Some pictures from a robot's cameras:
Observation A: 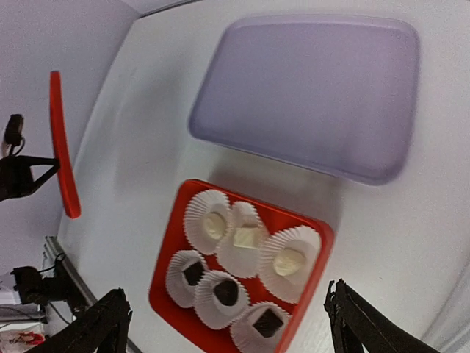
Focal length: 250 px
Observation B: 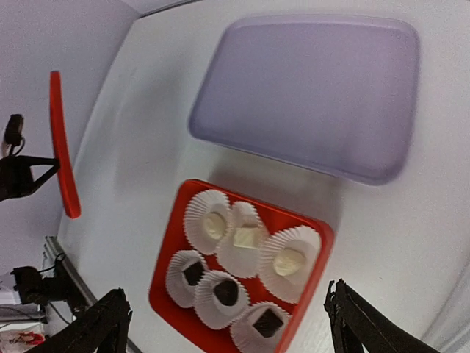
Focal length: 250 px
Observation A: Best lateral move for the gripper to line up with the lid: right.
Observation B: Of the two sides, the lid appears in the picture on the right.
